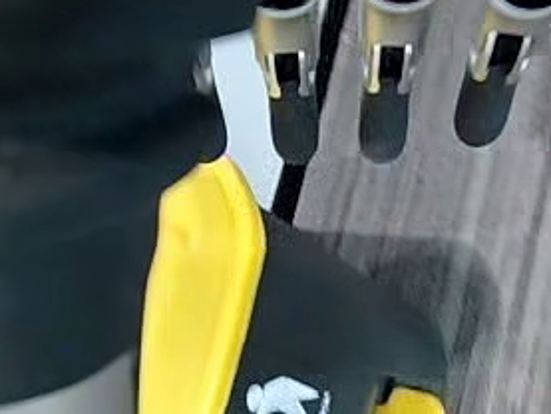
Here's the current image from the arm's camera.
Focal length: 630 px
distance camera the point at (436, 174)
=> 750 millimeters
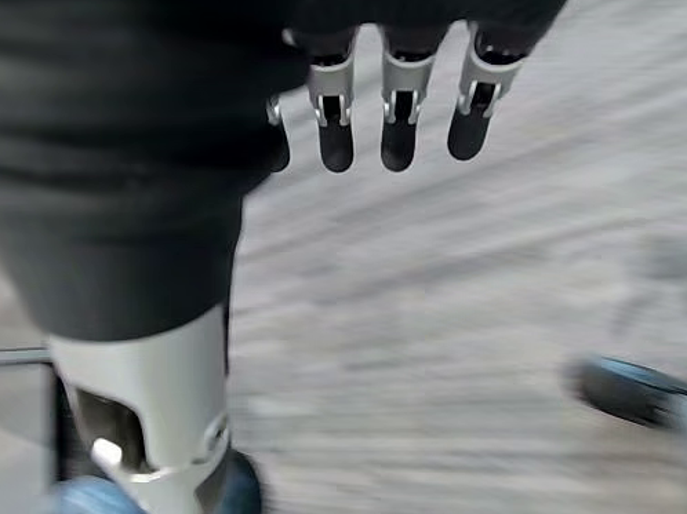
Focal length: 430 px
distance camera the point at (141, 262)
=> 50 millimeters
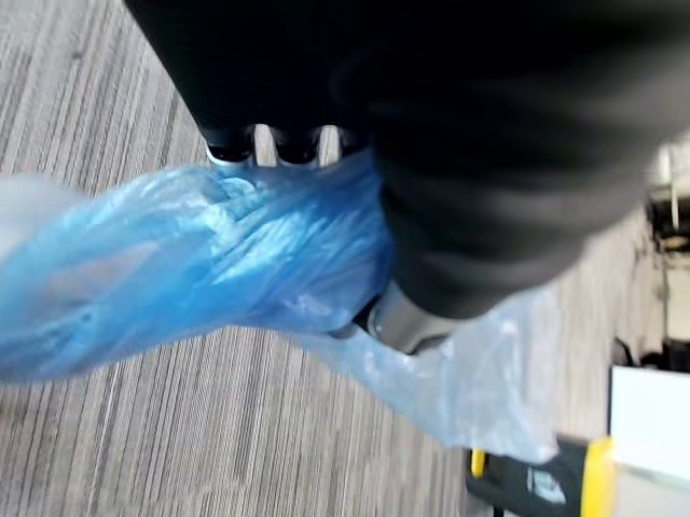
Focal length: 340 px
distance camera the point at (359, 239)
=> 100 millimeters
